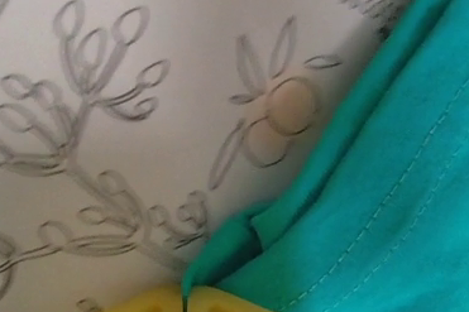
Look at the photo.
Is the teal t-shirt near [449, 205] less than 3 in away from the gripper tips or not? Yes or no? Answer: Yes
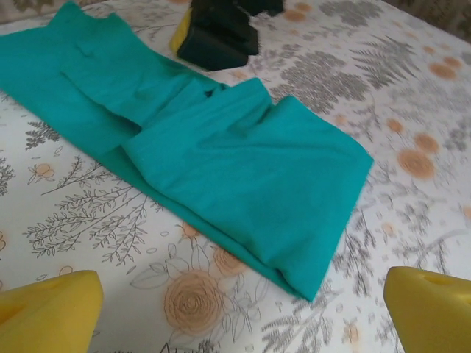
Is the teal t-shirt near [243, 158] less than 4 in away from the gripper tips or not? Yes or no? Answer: No
